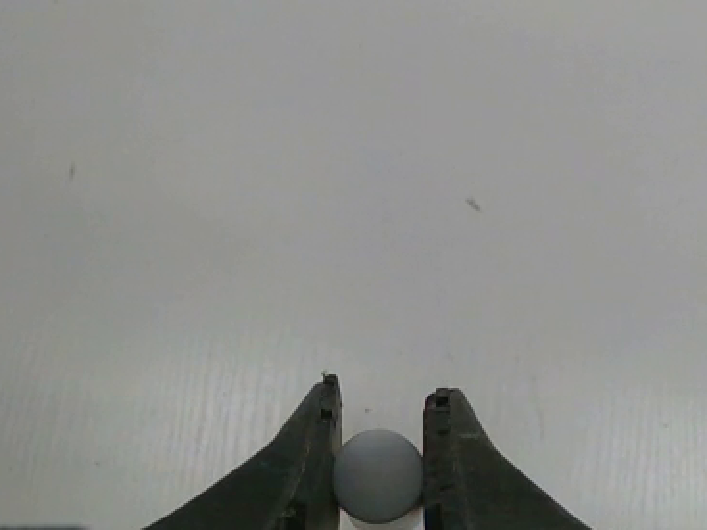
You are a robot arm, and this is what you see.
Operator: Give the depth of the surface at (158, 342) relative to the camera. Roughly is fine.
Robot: 28 cm
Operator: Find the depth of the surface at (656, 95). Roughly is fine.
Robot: 32 cm
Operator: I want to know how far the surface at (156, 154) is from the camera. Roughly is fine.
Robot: 30 cm
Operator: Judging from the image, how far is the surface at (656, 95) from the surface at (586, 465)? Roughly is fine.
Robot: 16 cm
